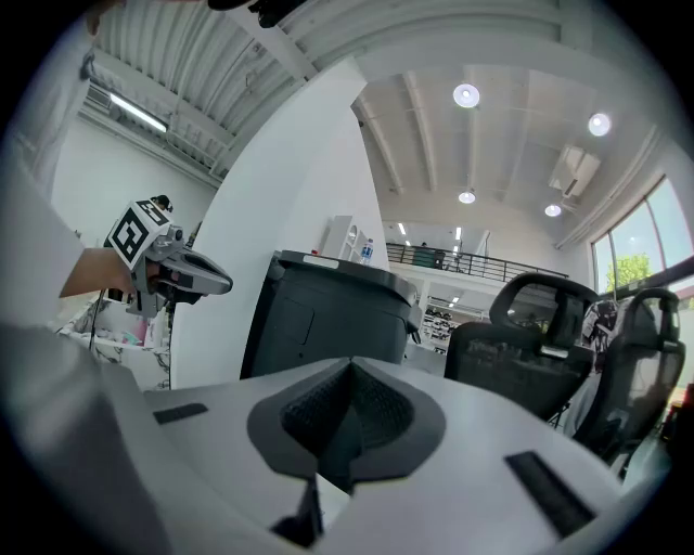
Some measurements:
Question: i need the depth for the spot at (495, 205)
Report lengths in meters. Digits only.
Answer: 4.01

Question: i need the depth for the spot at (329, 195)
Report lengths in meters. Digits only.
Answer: 1.82

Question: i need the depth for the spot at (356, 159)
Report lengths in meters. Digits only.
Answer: 2.13

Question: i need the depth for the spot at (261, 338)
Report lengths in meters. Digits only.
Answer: 0.57

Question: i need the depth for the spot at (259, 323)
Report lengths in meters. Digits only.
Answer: 0.73

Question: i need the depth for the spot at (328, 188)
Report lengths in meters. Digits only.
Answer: 1.76

